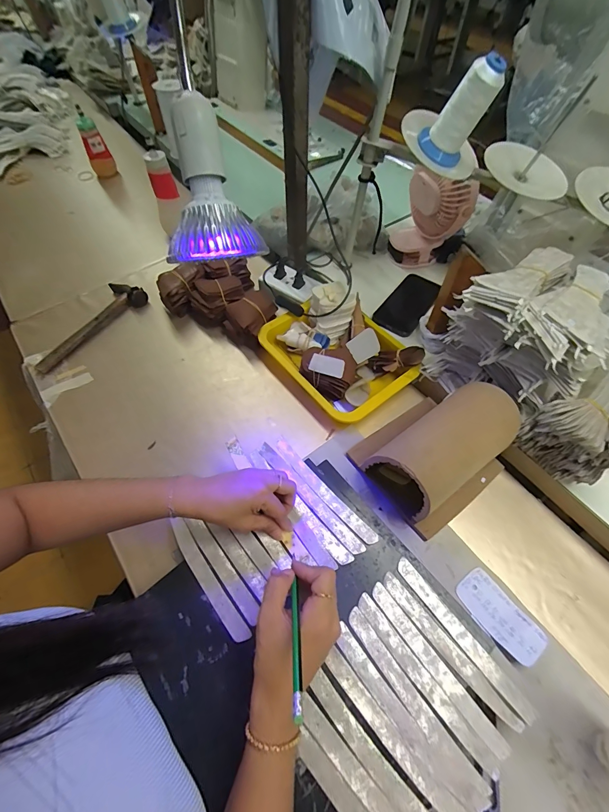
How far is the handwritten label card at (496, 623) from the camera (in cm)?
42.6
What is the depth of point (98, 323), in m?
0.66
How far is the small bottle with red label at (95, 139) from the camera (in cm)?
95.3
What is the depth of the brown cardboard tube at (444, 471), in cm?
48.3
